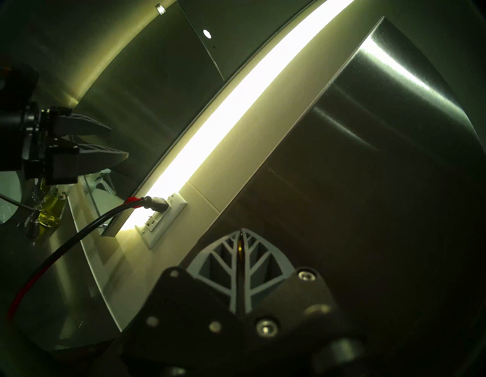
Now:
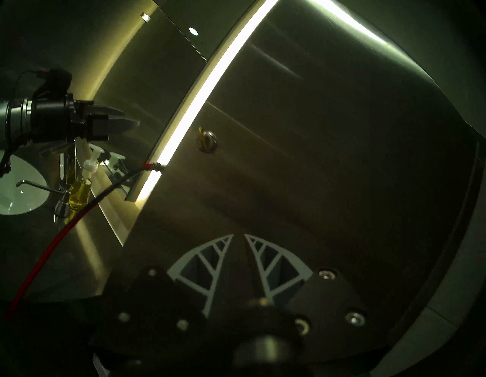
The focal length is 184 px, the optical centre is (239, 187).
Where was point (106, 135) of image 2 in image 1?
[74, 177]
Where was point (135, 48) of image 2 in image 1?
[143, 41]
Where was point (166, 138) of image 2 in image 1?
[163, 166]
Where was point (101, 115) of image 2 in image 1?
[67, 147]
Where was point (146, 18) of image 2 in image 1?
[161, 11]
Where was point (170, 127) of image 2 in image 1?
[170, 153]
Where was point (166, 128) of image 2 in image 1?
[166, 153]
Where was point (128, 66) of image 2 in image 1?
[131, 60]
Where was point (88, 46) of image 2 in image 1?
[92, 31]
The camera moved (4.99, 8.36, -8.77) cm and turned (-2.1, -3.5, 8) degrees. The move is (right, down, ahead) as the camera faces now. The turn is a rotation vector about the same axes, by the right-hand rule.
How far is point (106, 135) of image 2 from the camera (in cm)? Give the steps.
Same point in image 1: (74, 177)
Lens distortion: too large to triangulate
Depth ≈ 25.1 cm
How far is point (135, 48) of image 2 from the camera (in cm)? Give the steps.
Same point in image 1: (143, 41)
Lens distortion: too large to triangulate
Depth ≈ 76.2 cm
